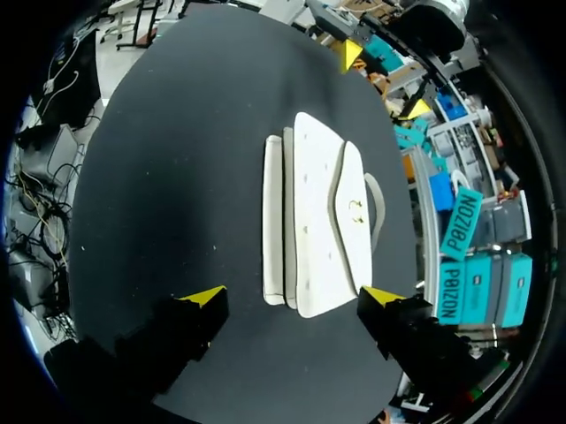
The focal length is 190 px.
Please tell me whether the bag at [318, 221] or pixel [361, 300] is farther from the camera. Tell me briefly.
The bag at [318, 221], I'd say.

Please tell me whether pixel [135, 237] or pixel [444, 179] is farther from the camera. Tell me briefly.
Pixel [444, 179], I'd say.

Please tell me whether pixel [309, 272] or pixel [240, 131] is farther from the camera. Tell me briefly.
Pixel [240, 131], I'd say.

Please tell me the depth of pixel [288, 170] as seen from the camera. (in centimeters) Tell me briefly.
About 17.4 cm.

Distance, pixel [288, 170] to the bag at [318, 221] in centimeters? Answer in a sentence.
They're about 5.6 cm apart.

Check whether the distance from the camera to pixel [290, 374] is below 10 cm. Reply YES or NO.
NO.

